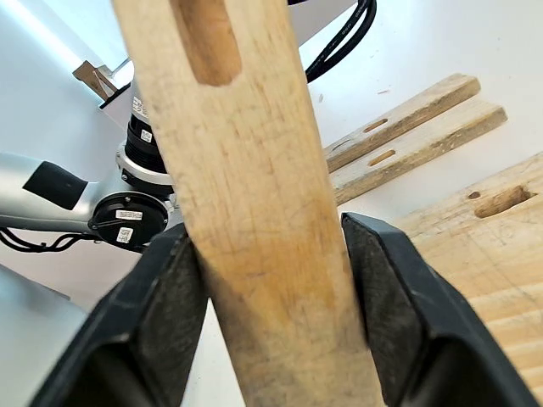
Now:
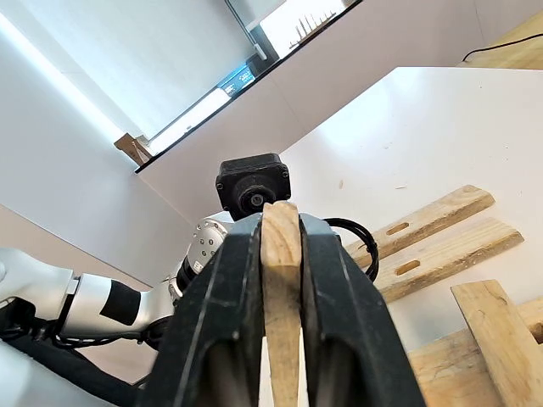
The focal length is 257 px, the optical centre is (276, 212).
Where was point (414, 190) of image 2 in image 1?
[397, 91]
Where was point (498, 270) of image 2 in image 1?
[477, 151]
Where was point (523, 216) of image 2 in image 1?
[510, 99]
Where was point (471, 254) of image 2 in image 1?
[449, 136]
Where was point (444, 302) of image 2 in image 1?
[416, 187]
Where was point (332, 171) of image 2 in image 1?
[311, 86]
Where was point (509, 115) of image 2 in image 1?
[502, 10]
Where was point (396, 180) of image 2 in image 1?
[379, 84]
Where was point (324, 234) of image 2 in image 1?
on the gripper
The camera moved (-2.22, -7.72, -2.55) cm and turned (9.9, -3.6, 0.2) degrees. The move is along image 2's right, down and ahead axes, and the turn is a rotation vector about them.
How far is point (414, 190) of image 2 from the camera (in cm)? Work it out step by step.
Same point in image 1: (397, 91)
Lens distortion: small
Corrected for the turn = (397, 91) rotated by (-9.9, 3.6, -0.2) degrees = (409, 138)
Shift in y = 138 - 190 = -52 px
Pixels from centre = 138 - 212 = -74 px
Depth = (focal length * move down - pixels from centre * move ahead) / shift = (257 * (-7.72) - (-74) * (-2.55)) / (-52) = (-1984.04 - 188.7) / (-52) = -2172.74 / (-52) = 41.8 cm
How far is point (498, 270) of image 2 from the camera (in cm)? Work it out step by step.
Same point in image 1: (477, 151)
Lens distortion: small
Corrected for the turn = (477, 151) rotated by (-9.9, 3.6, -0.2) degrees = (498, 194)
Shift in y = 194 - 270 = -76 px
Pixels from centre = 194 - 212 = -18 px
Depth = (focal length * move down - pixels from centre * move ahead) / shift = (257 * (-7.72) - (-18) * (-2.55)) / (-76) = (-1984.04 - 45.9) / (-76) = -2029.94 / (-76) = 26.7 cm
